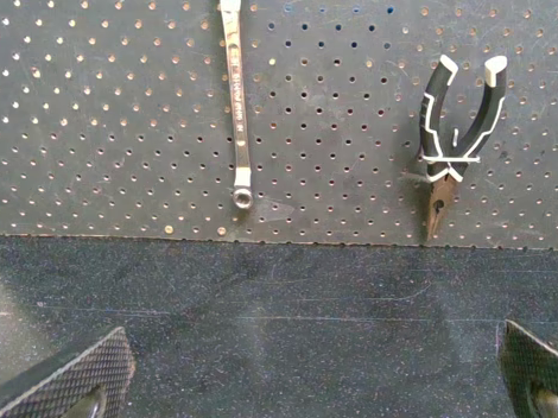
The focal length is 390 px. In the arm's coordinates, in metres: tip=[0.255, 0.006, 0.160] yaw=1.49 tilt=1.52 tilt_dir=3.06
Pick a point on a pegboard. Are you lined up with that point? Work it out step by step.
Pegboard: pixel (83, 137)
Going straight down, the gripper lands: below the picture
Gap right in the picture ≈ -0.211 m
Gap up in the picture ≈ 0.245 m
Picture right, in the arm's axes = (cos(yaw), sin(yaw)) = (cos(1.49), sin(1.49)) = (0.081, 0.997)
Picture up, in the arm's axes = (-sin(yaw), cos(yaw)) = (-0.997, 0.081)
Move = gap right × picture right + gap up × picture up = -0.211 × (0.081, 0.997) + 0.245 × (-0.997, 0.081) = (-0.261, -0.191) m
Goal = tip + move = (0.255, 0.006) + (-0.261, -0.191) = (-0.006, -0.185) m
Length of the move = √((-0.261)² + (-0.191)²) = 0.323 m
Lined up (within 0.02 m)? 0.323 ≥ 0.02, so no
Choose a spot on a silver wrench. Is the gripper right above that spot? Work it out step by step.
Silver wrench: pixel (241, 144)
Going straight down, the gripper lands: below the picture
Gap right in the picture ≈ -0.070 m
Gap up in the picture ≈ 0.241 m
Picture right, in the arm's axes = (cos(yaw), sin(yaw)) = (cos(1.49), sin(1.49)) = (0.081, 0.997)
Picture up, in the arm's axes = (-sin(yaw), cos(yaw)) = (-0.997, 0.081)
Move = gap right × picture right + gap up × picture up = -0.070 × (0.081, 0.997) + 0.241 × (-0.997, 0.081) = (-0.246, -0.050) m
Goal = tip + move = (0.255, 0.006) + (-0.246, -0.050) = (0.009, -0.044) m
Length of the move = √((-0.246)² + (-0.050)²) = 0.251 m
Lined up (within 0.02 m)? 0.251 ≥ 0.02, so no
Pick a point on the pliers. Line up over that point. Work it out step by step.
Pliers: pixel (450, 151)
Going straight down, the gripper lands: below the picture
Gap right in the picture ≈ 0.102 m
Gap up in the picture ≈ 0.229 m
Picture right, in the arm's axes = (cos(yaw), sin(yaw)) = (cos(1.49), sin(1.49)) = (0.081, 0.997)
Picture up, in the arm's axes = (-sin(yaw), cos(yaw)) = (-0.997, 0.081)
Move = gap right × picture right + gap up × picture up = 0.102 × (0.081, 0.997) + 0.229 × (-0.997, 0.081) = (-0.220, 0.120) m
Goal = tip + move = (0.255, 0.006) + (-0.220, 0.120) = (0.035, 0.126) m
Length of the move = √((-0.220)² + 0.120²) = 0.251 m
Lined up already (within 0.02 m)? 0.251 ≥ 0.02, so no
